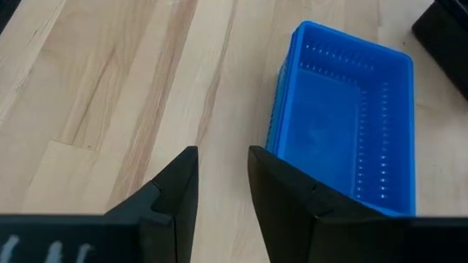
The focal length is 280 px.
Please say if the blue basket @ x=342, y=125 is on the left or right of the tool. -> right
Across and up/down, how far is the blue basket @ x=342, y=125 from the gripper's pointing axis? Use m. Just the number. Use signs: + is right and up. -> 0.147, -0.068
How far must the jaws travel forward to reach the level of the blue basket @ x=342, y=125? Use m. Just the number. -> 0.180
